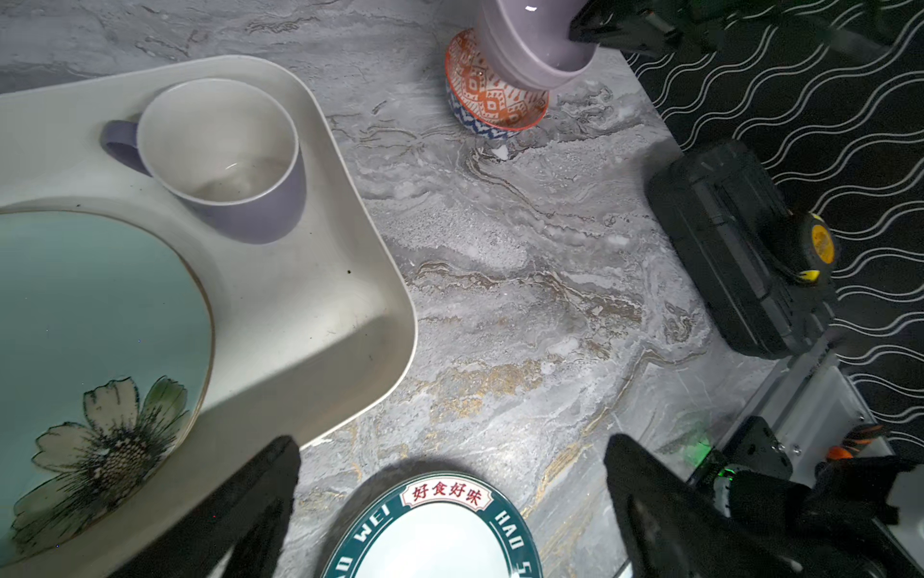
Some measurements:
In the picture, is moving to the lavender mug at (224,150) from the centre a move towards or away from the right edge?
=> Away from
If the lavender mug at (224,150) were removed, would the number of items to the left of the gripper, from the camera's view, go down?
=> Yes
Which way does the mint-green floral plate at (90,309) travel if it's shoved outward, away from the photo's middle, left or right?
=> Left
